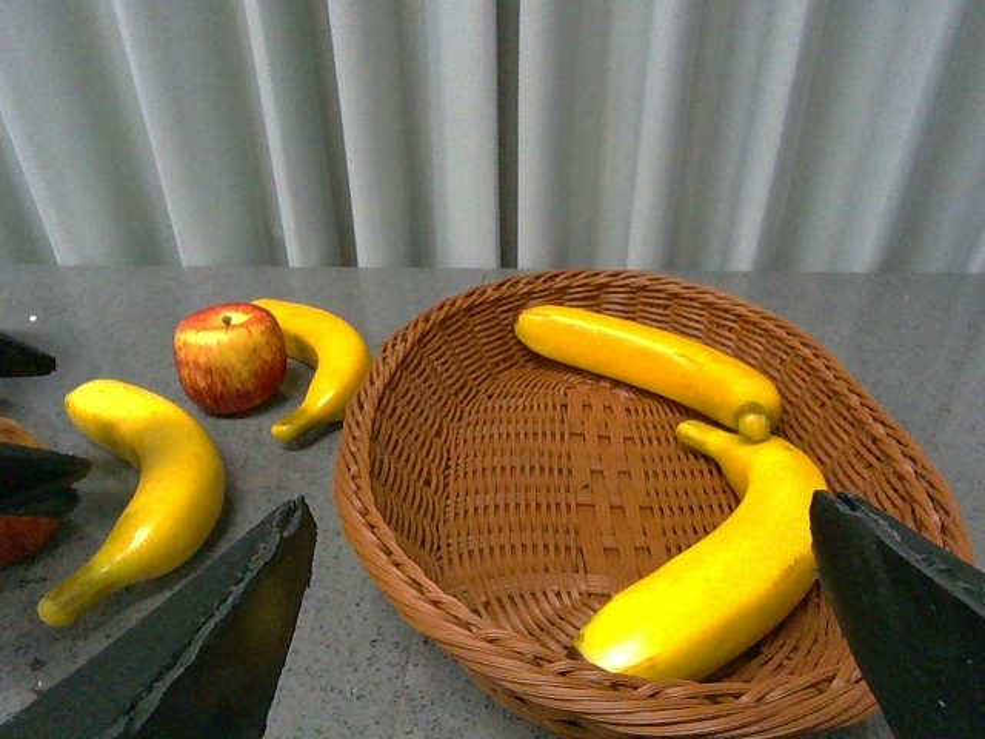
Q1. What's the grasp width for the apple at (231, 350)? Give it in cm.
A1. Around 6.7 centimetres

